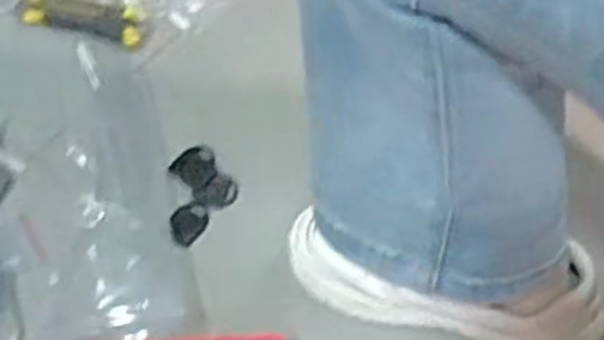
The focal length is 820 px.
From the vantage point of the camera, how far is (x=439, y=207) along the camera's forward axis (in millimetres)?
490

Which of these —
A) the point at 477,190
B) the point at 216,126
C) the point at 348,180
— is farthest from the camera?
the point at 216,126

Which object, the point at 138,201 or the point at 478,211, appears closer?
the point at 478,211

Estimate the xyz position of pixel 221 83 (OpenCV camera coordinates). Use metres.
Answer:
(-0.078, -0.085, 0.810)

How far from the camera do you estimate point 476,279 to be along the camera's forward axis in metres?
0.51

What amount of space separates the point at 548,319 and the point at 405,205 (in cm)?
13.6

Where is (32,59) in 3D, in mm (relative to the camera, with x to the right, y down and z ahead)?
(-257, -106, 809)

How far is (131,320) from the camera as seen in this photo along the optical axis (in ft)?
2.02

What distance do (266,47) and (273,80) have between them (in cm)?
3.7

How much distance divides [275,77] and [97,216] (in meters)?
0.25

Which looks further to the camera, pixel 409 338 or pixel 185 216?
pixel 185 216

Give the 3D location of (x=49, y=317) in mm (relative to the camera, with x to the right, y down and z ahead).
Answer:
(-194, 115, 646)

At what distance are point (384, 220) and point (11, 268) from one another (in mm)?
345

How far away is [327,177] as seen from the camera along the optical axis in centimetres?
52.5

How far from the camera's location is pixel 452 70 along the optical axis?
1.220ft

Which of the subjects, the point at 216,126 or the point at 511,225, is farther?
the point at 216,126

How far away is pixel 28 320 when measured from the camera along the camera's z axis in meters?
0.66

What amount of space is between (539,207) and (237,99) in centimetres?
39.7

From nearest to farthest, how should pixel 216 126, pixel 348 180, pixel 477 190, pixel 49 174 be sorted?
pixel 477 190
pixel 348 180
pixel 49 174
pixel 216 126

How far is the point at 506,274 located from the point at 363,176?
0.11 m

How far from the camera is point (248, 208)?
2.530 feet

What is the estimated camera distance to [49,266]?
671 millimetres
